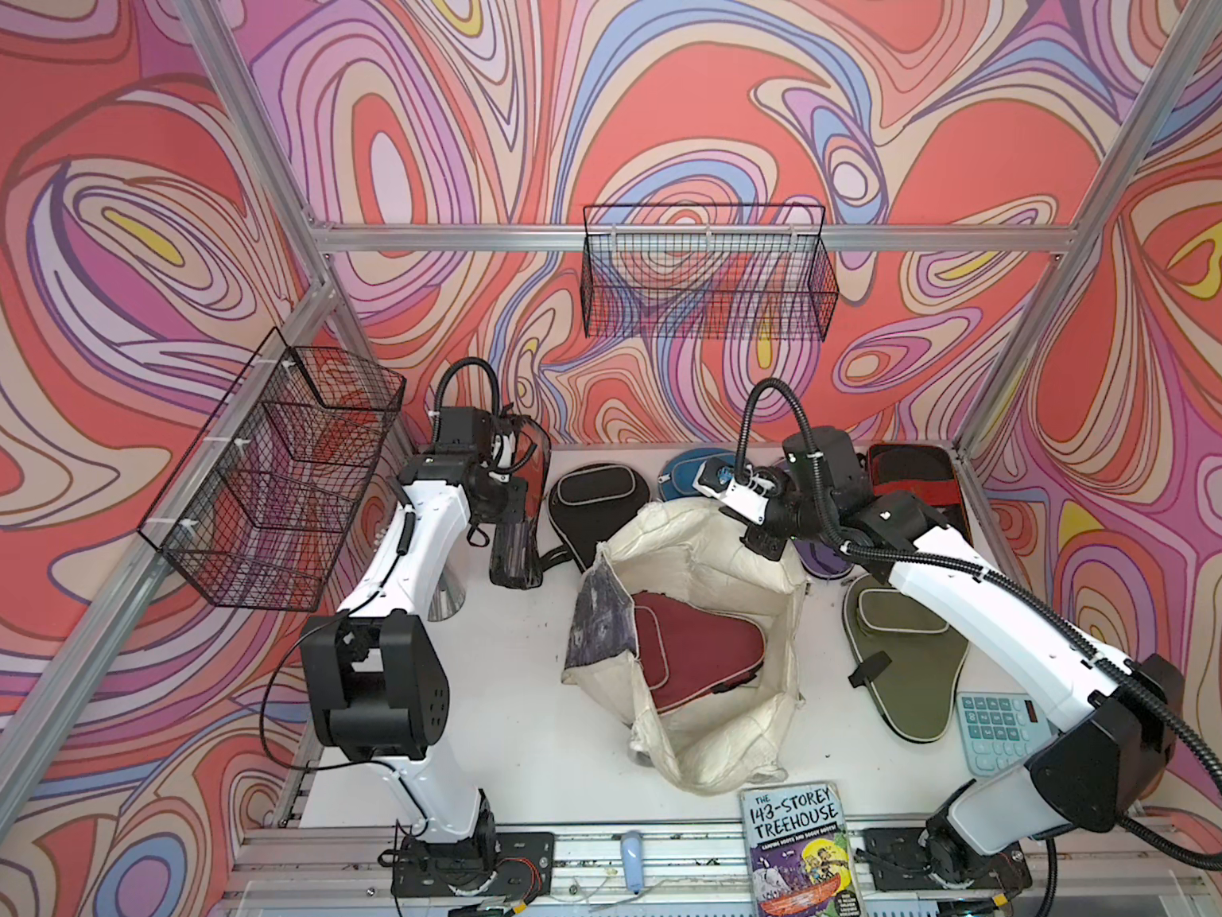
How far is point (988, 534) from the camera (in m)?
1.112
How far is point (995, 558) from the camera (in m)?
1.060
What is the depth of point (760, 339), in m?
1.083
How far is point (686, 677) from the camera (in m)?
0.878
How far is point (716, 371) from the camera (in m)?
1.133
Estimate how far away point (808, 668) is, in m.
0.911
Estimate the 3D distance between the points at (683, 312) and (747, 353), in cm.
15.5
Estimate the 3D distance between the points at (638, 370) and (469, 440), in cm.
50.6
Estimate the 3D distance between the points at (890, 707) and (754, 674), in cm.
20.1
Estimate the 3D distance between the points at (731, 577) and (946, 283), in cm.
64.3
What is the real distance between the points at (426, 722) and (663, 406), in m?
0.828
